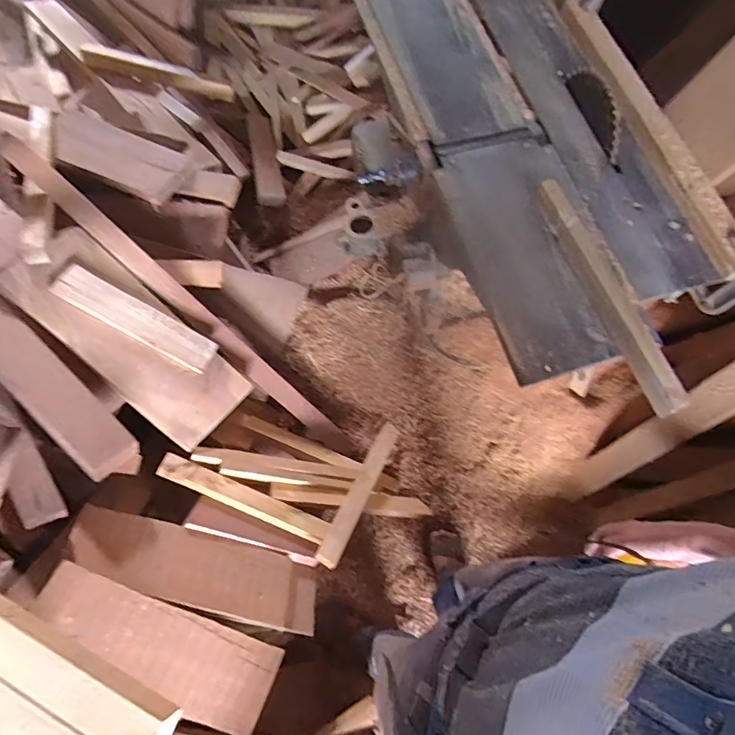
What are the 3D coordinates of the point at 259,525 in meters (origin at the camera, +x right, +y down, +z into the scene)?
(-0.239, 0.351, 1.054)

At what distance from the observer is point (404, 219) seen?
110.4cm

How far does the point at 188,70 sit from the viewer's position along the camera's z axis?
5.454 ft

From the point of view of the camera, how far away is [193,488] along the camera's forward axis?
3.373 ft

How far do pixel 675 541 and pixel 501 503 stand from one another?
750 mm

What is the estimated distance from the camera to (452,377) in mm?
1335

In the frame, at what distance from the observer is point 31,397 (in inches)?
35.65

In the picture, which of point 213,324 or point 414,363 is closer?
point 213,324

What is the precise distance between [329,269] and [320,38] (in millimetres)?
969

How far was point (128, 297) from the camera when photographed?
1073 millimetres

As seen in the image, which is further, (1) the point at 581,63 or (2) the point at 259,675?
(1) the point at 581,63

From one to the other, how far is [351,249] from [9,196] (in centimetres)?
88.8

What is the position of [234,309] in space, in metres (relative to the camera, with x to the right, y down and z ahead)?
(-0.354, -0.155, 1.267)

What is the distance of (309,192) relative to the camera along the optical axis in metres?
1.671

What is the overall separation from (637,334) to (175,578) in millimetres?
958

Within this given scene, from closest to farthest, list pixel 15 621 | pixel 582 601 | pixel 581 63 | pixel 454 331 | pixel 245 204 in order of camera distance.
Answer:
pixel 582 601 < pixel 15 621 < pixel 581 63 < pixel 454 331 < pixel 245 204

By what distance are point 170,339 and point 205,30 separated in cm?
178.4

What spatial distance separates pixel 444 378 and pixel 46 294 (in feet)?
3.206

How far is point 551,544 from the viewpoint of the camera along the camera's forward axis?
1343 mm

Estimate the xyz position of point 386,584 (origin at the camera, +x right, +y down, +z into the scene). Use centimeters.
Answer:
(5.1, 58.5, 128.0)

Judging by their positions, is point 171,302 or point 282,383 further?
point 282,383

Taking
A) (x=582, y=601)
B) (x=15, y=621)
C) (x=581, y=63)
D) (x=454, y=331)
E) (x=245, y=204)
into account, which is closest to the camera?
(x=582, y=601)

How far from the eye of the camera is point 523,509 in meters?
1.334
